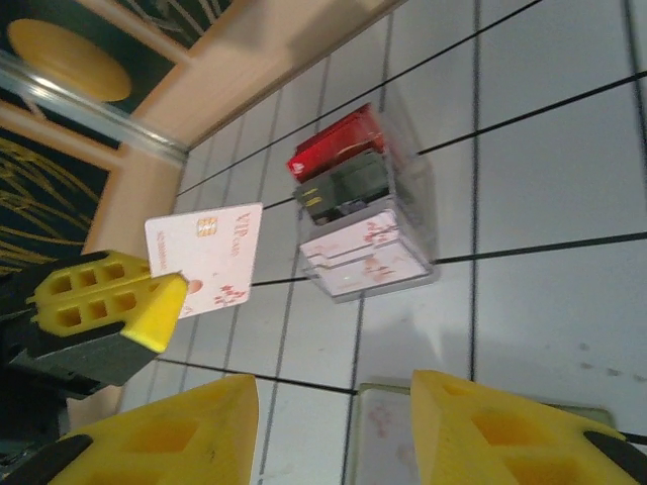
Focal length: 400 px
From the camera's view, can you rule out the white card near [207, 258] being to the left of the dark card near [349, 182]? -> no
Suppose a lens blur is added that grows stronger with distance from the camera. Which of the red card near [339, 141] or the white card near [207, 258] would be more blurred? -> the red card
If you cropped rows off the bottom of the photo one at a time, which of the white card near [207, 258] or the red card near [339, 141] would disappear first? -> the white card
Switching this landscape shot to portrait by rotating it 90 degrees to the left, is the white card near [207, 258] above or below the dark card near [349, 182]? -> below
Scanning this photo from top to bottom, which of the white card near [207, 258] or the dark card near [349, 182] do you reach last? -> the white card
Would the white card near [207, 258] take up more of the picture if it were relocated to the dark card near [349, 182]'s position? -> no
